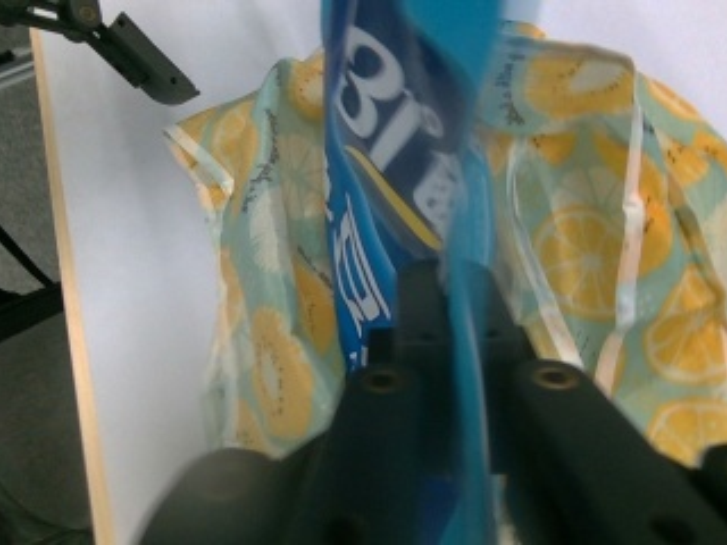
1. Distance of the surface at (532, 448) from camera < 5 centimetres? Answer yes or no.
No
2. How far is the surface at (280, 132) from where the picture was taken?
21.9 centimetres
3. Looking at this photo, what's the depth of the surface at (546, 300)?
17.3 centimetres
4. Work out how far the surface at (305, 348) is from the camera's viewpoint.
17.4 centimetres
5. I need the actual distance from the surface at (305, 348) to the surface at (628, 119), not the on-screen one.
13.3 centimetres
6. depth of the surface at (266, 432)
19.0 centimetres
